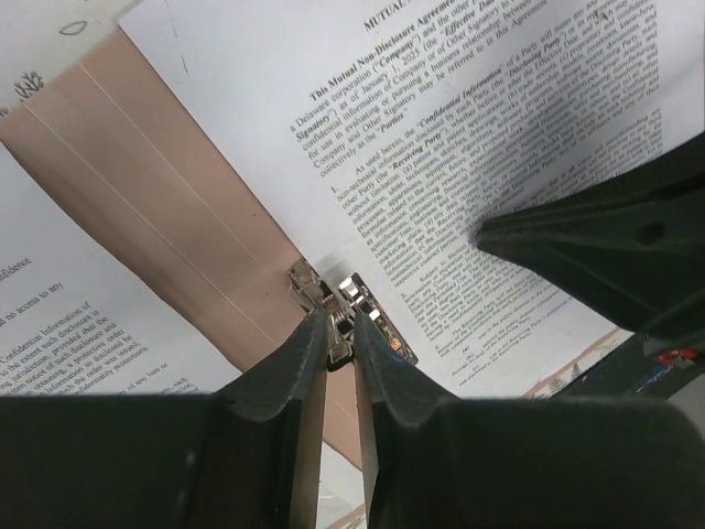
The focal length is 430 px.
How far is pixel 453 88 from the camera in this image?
6.81 inches

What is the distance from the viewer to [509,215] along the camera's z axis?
0.647 ft

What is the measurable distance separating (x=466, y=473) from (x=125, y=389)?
198 millimetres

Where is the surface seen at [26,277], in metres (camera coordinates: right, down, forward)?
(-0.115, 0.003, 0.155)

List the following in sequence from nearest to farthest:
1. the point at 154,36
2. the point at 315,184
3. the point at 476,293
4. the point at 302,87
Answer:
the point at 154,36
the point at 302,87
the point at 315,184
the point at 476,293

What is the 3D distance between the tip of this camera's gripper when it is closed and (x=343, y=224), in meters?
0.053

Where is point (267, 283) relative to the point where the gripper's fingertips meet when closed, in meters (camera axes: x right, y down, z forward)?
(-0.032, -0.011, 0.040)

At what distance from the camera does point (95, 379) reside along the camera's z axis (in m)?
0.185

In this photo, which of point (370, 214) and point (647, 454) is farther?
point (370, 214)

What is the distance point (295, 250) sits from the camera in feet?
0.611

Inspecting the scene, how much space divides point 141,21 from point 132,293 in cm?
9.7

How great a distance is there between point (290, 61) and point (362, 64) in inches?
1.06

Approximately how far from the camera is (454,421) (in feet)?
0.106

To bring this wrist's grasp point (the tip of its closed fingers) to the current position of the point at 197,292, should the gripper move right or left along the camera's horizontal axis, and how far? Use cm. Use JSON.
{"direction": "left", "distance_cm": 6.0}

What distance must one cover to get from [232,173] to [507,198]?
131 millimetres

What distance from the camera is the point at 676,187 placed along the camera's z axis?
0.143m

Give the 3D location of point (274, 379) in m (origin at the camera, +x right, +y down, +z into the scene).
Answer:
(-0.014, 0.022, 0.085)

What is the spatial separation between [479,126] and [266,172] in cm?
9.4

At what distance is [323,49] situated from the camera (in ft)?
0.491

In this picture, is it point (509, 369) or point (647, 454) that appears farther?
point (509, 369)

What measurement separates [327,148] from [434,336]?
128 millimetres

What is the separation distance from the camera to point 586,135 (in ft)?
0.681

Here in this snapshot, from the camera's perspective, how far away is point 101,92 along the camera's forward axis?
0.442ft

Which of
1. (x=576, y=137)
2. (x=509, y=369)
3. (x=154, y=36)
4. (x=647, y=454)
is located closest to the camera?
(x=647, y=454)

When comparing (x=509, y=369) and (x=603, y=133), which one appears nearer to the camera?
(x=603, y=133)

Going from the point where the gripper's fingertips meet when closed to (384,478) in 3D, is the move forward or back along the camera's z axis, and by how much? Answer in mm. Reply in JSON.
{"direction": "back", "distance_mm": 92}

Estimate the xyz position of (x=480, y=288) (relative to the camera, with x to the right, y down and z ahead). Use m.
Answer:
(0.075, 0.011, 0.236)
